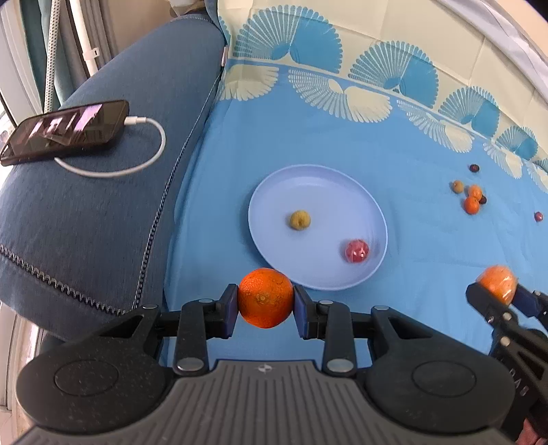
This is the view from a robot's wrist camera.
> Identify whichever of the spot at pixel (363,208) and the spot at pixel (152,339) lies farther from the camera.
spot at pixel (363,208)
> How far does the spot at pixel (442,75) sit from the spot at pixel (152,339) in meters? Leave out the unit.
0.816
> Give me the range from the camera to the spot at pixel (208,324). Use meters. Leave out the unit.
0.096
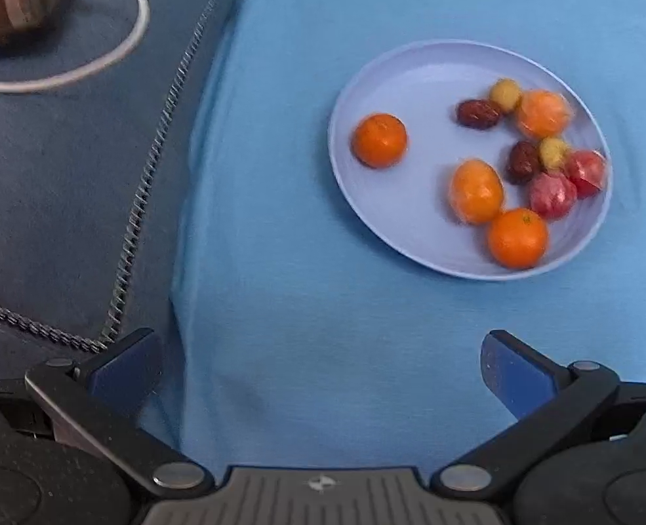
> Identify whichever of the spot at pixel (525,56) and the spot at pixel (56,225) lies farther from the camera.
spot at pixel (525,56)
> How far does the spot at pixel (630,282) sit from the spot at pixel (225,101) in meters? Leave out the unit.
0.325
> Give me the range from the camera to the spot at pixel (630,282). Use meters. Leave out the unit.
0.283
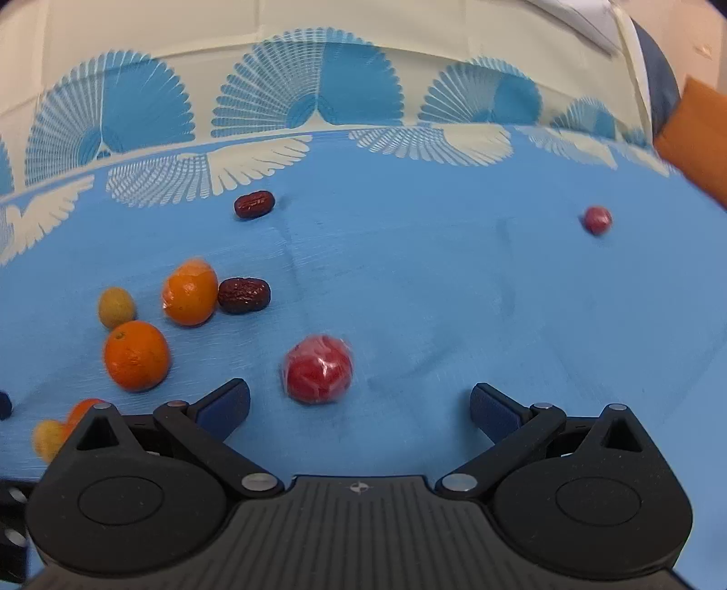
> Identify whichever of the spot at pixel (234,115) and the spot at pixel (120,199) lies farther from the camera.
spot at pixel (234,115)
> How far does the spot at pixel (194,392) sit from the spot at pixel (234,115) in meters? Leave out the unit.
0.381
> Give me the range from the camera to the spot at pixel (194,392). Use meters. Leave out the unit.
0.150
